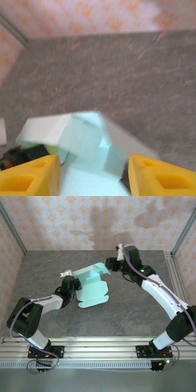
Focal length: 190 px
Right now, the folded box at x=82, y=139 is 12 cm from the gripper tips.
